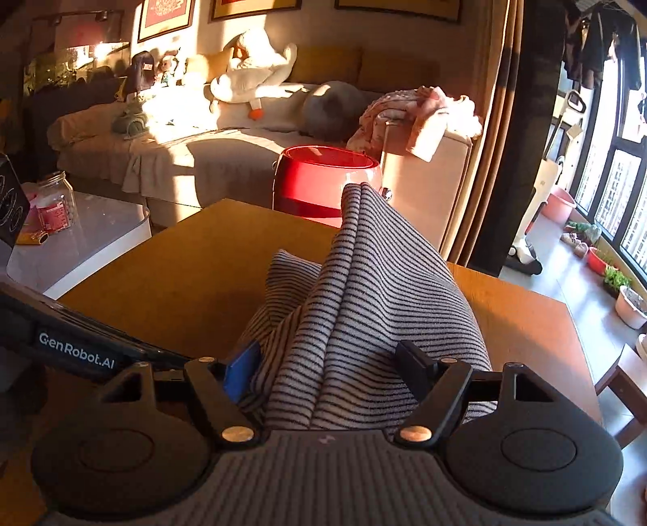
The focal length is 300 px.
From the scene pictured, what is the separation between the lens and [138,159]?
1130 millimetres

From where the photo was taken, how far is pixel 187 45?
1.599 metres

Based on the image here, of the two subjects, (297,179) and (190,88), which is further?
(190,88)

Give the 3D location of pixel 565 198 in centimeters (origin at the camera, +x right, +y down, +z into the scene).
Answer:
(273.0, -85.7, 256.0)

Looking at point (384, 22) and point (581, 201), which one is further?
point (581, 201)

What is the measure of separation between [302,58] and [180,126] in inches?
33.14

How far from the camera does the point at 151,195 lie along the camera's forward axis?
3.891 ft

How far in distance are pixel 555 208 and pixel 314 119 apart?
2.856 meters

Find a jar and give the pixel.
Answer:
(56, 202)

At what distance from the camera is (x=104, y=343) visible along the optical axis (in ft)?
0.311

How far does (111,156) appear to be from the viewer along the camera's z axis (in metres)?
1.202

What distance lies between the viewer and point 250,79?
135.4 centimetres

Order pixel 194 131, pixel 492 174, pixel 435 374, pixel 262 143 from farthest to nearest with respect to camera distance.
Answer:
pixel 194 131, pixel 262 143, pixel 492 174, pixel 435 374

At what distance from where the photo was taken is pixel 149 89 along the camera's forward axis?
5.445ft

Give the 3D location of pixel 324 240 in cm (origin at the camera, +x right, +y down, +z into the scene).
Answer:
(-0.2, -4.2, 37.9)

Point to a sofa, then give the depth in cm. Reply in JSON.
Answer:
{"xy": [202, 149], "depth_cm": 105.5}

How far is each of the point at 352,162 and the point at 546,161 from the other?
1.278m

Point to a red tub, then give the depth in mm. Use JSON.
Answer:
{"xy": [327, 178], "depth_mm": 587}

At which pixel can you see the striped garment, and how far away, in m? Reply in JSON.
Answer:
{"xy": [364, 303], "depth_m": 0.137}

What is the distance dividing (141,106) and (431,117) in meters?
1.944

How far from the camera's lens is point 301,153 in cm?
69.6
